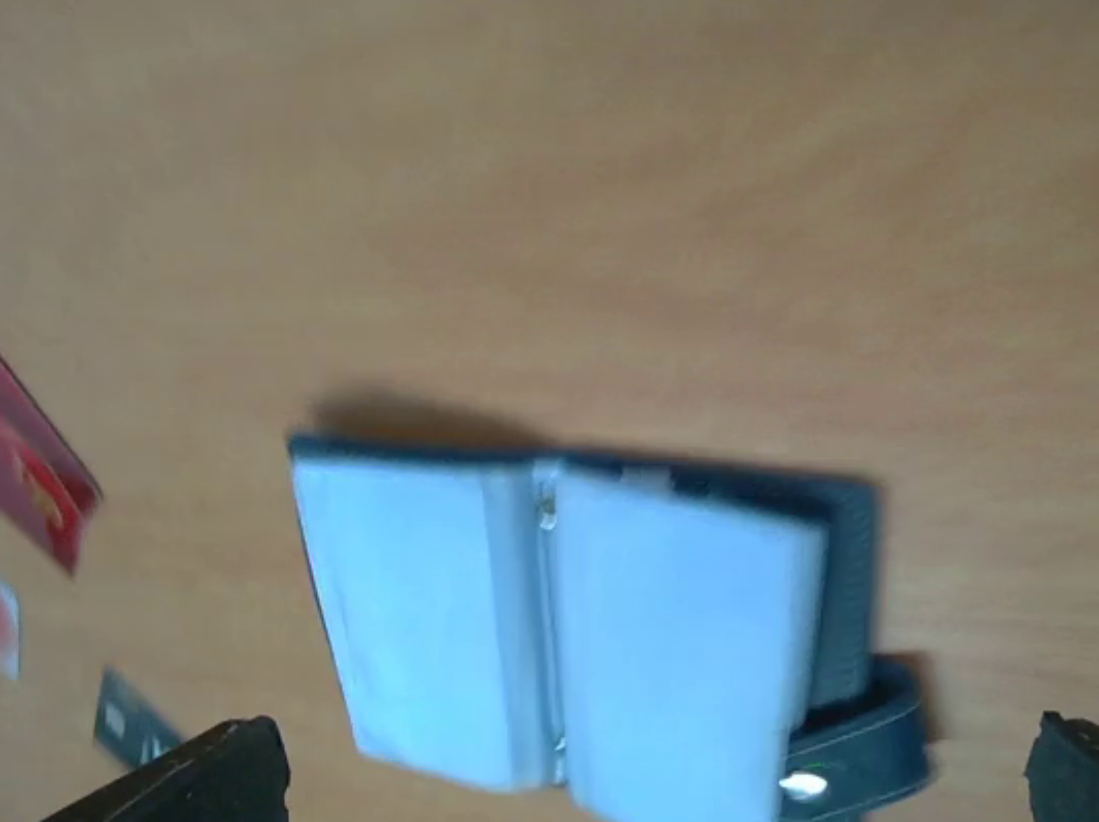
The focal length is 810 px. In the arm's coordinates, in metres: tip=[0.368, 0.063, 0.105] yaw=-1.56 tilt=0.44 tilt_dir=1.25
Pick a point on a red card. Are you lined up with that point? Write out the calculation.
Red card: at (48, 493)
Going straight down, the gripper lands at: (823, 527)
Offset right in the image ≈ -0.296 m
Offset up in the image ≈ -0.038 m (measured in the arm's xy plane; from this camera angle, the point appears above the landing spot)
Image right, in the arm's axes = (cos(yaw), sin(yaw)) = (cos(-1.56), sin(-1.56)) = (0.011, -1.000)
Image up, in the arm's axes = (-sin(yaw), cos(yaw)) = (1.000, 0.011)
Move = offset right × image right + offset up × image up = -0.296 × (0.011, -1.000) + (-0.038) × (1.000, 0.011) = (-0.041, 0.296) m
Target = tip + move = (0.368, 0.063) + (-0.041, 0.296) = (0.327, 0.359) m
Distance to move = √((-0.041)² + 0.296²) = 0.299 m
Lined up (within 0.02 m)? 0.299 ≥ 0.02, so no
